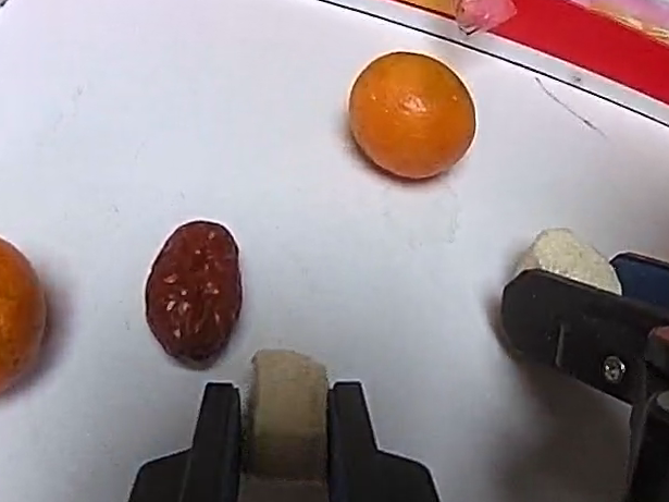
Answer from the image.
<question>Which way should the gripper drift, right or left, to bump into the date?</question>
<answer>Left</answer>
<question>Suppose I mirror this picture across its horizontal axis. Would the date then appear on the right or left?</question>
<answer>Left</answer>
